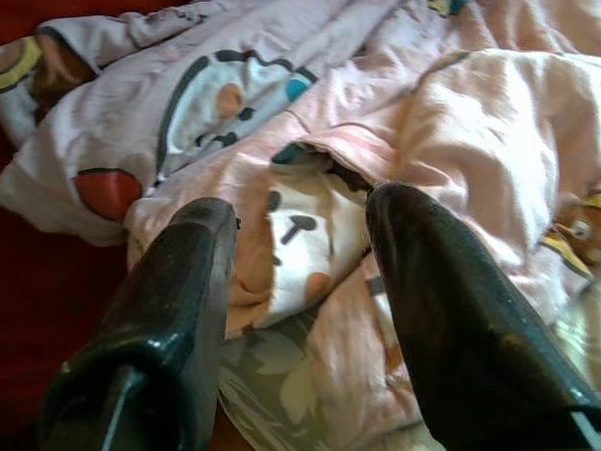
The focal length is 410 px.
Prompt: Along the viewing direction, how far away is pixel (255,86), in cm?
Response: 39.1 centimeters

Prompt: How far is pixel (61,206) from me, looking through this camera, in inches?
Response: 14.5 inches

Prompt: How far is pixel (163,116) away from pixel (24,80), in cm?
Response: 12.8 centimeters

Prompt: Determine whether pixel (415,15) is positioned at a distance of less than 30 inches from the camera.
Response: Yes

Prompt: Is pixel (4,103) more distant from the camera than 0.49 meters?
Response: No

